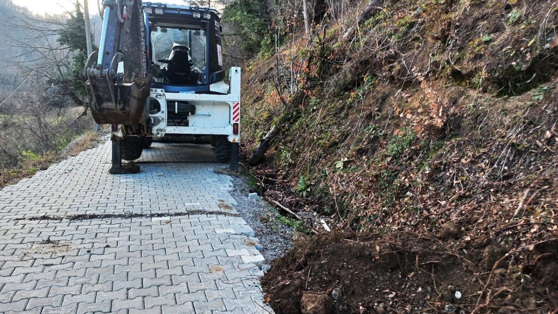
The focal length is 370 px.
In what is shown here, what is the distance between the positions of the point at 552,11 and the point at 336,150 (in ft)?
11.2

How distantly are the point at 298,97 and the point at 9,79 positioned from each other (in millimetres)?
19698

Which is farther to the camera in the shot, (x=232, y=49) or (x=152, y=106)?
(x=232, y=49)

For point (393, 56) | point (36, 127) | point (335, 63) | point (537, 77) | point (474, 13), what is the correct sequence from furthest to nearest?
point (36, 127) → point (335, 63) → point (393, 56) → point (474, 13) → point (537, 77)

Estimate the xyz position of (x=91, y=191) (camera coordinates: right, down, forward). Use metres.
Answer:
(-3.22, 0.59, 6.42)

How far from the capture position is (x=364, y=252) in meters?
3.48

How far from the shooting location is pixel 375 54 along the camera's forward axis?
6.79m

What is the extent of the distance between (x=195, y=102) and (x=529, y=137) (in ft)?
19.6

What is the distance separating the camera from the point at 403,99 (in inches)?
227

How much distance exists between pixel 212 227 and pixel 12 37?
18.7 meters

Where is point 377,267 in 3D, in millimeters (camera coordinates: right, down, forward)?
(882, 988, 3355)

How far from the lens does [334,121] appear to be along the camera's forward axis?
23.0 feet

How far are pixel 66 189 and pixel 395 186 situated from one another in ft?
17.8

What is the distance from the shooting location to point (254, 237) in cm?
464

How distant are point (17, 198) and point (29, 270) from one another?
2826 mm

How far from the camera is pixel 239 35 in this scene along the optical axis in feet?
59.1

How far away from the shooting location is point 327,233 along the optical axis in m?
4.02

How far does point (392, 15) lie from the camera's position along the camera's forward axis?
23.8 feet

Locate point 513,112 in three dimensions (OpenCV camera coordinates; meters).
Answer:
(2.60, -0.49, 4.14)

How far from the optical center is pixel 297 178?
694cm

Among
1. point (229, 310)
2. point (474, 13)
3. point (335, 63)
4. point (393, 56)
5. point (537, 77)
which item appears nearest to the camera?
point (229, 310)

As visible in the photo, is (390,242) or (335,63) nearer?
(390,242)

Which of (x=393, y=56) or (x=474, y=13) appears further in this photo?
(x=393, y=56)
